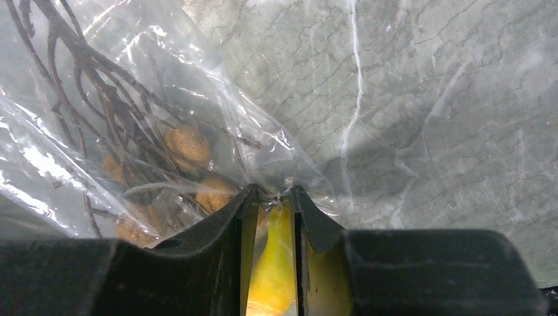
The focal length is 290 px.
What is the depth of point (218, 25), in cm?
12.0
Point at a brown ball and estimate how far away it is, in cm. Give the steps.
Pixel: (187, 143)
Edges: (180, 126), (195, 167)
Size in the image = √((195 − 180)² + (167 − 126)²) = 44 px
True size ≈ 2.4 cm
Depth = focal length × true size / size in the image = 290 × 2.4 / 44 = 15.8 cm
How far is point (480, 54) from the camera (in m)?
0.10
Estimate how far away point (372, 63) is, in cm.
11.0
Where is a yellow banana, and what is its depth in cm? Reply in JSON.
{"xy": [272, 281], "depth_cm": 15.3}
